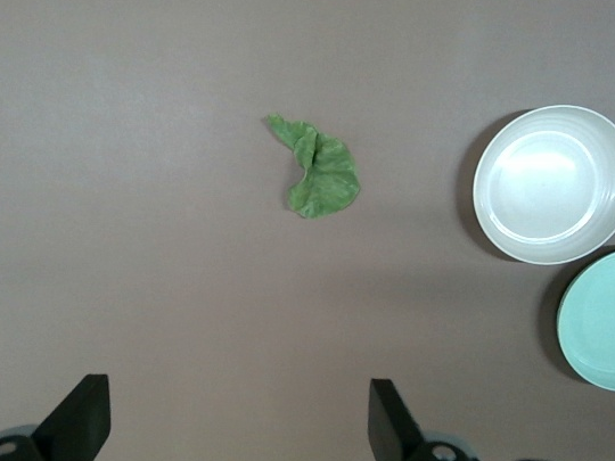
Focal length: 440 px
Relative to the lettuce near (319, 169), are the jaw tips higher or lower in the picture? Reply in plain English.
The jaw tips are lower in the picture.
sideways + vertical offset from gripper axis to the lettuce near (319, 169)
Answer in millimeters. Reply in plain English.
Move 76 mm to the right and 109 mm up to align with the lettuce near (319, 169).
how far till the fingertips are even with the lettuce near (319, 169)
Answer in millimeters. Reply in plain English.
Around 412 mm forward.
